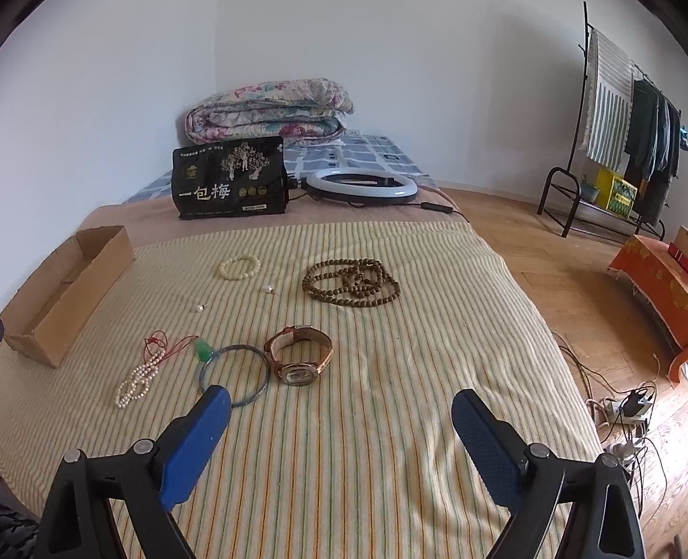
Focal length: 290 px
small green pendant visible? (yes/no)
yes
